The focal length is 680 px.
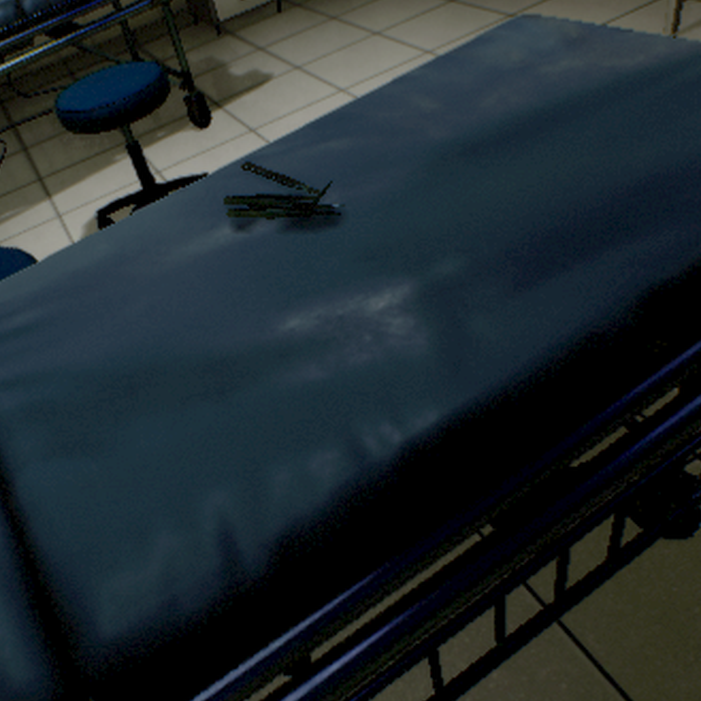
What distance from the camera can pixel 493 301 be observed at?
2.67ft

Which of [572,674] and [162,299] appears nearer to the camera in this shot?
[162,299]

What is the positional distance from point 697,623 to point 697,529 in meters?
0.21

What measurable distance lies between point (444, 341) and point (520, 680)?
828mm

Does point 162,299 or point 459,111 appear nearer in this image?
point 162,299

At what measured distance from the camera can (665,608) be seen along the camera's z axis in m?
1.34

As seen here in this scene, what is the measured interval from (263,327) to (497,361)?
0.96ft

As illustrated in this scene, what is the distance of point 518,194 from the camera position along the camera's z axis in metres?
0.98

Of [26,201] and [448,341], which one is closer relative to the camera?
[448,341]

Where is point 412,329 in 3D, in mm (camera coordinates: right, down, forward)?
(67, -21, 807)

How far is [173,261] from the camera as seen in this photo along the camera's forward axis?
1.01 meters

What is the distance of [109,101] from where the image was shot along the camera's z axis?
2330 millimetres

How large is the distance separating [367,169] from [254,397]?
1.64 ft

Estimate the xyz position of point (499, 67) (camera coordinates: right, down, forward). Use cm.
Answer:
(25, -49, 129)

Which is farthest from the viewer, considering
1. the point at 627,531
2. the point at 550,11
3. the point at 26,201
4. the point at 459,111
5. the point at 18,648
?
the point at 550,11

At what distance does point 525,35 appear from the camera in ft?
4.44

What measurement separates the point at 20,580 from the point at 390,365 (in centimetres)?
44

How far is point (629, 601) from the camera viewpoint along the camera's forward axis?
136cm

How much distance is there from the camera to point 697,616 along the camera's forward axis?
132 centimetres

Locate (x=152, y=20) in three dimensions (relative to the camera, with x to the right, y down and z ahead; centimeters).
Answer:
(-137, -222, 471)

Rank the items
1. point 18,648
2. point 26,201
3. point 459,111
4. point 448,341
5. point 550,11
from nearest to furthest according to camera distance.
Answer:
point 18,648 → point 448,341 → point 459,111 → point 26,201 → point 550,11

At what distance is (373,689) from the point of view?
79 centimetres

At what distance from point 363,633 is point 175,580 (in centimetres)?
23
